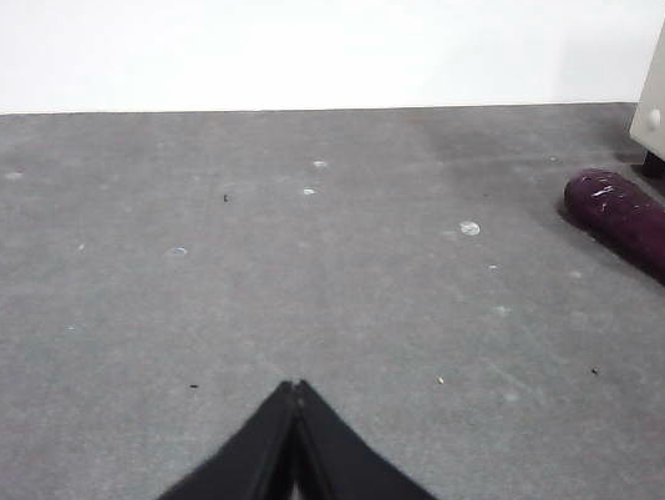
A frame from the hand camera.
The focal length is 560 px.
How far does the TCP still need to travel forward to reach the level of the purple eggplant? 32cm
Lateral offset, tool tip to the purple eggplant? 23cm right
